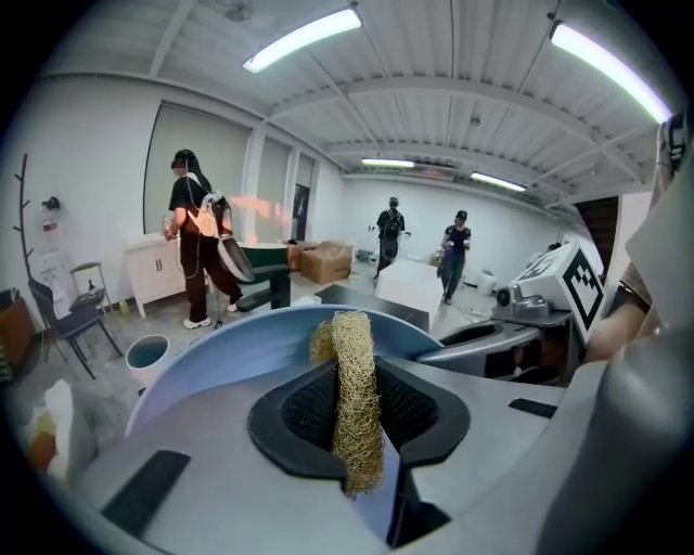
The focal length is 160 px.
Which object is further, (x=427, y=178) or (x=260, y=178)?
(x=427, y=178)

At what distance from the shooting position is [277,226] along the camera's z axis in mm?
3174

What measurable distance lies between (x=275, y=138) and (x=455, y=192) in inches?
173.15

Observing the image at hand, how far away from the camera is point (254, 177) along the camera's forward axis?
7.696ft

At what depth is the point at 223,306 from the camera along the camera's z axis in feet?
5.425

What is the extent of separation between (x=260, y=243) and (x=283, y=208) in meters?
0.949

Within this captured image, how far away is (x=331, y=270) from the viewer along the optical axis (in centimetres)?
277.9

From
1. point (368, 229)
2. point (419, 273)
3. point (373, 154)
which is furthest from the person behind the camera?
point (368, 229)

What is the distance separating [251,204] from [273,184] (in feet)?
2.225

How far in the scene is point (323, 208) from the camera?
4264mm

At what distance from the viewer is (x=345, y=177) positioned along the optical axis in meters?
4.470

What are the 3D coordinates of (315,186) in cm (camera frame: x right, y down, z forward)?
(-96.1, -228.3, 380.6)

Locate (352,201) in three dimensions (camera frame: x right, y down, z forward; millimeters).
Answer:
(1, -2369, 4854)

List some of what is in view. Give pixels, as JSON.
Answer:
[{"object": "yellow mesh scrubber", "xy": [355, 408]}]

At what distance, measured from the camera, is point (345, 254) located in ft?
9.826

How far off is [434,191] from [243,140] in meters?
4.479

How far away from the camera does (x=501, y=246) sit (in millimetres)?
3418

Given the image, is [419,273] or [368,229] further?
[368,229]
